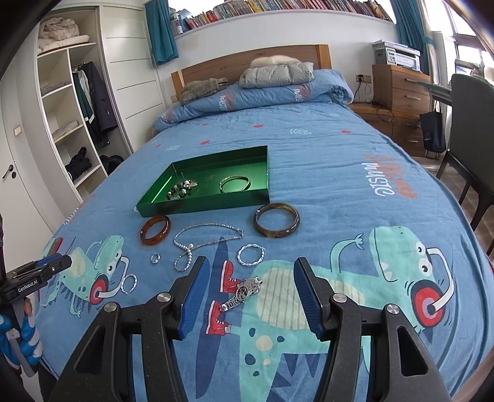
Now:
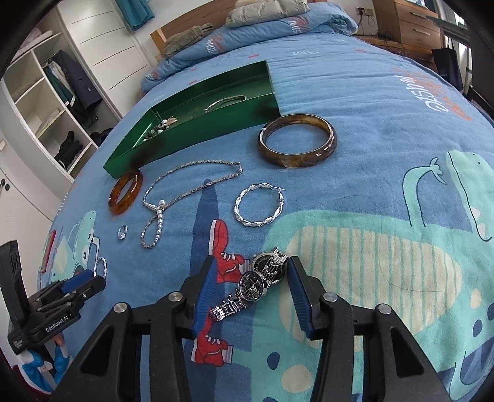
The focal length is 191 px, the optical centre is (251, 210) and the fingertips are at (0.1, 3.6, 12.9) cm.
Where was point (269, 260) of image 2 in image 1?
[252, 281]
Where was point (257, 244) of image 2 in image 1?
[248, 274]
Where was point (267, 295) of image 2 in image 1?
[250, 298]
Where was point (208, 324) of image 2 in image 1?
[218, 313]
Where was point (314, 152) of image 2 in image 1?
[285, 229]
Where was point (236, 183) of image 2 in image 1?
[239, 242]
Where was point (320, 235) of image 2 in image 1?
[280, 272]
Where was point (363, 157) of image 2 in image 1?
[311, 234]
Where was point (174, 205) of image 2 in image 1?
[199, 248]
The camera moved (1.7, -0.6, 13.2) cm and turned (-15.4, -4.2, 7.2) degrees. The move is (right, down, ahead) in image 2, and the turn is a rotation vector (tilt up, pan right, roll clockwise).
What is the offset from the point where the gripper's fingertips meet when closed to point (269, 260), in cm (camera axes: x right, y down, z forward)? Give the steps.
In image 1: (252, 281)
Lens distortion: too large to triangulate
Depth: about 11.8 cm
Right of the camera = (x - centre x) * depth / focal length = (269 - 251) * 11.8 / 191 = 1.1 cm
Down from the camera = (y - centre y) * depth / focal length = (260 - 210) * 11.8 / 191 = 3.1 cm
Offset = (right, down, depth) - fingertips = (1.1, 3.1, 11.8) - (0.1, 3.6, 12.9) = (1.0, -0.5, -1.1) cm
Between the fingers? yes
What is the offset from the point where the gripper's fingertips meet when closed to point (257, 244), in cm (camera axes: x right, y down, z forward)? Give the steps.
In image 1: (248, 274)
Lens distortion: too large to triangulate
Depth: about 13.0 cm
Right of the camera = (x - centre x) * depth / focal length = (257 - 251) * 13.0 / 191 = 0.4 cm
Down from the camera = (y - centre y) * depth / focal length = (244 - 210) * 13.0 / 191 = 2.3 cm
Offset = (right, down, depth) - fingertips = (0.4, 2.3, 13.0) - (0.1, 3.6, 12.9) = (0.3, -1.3, 0.1) cm
Between the fingers? maybe
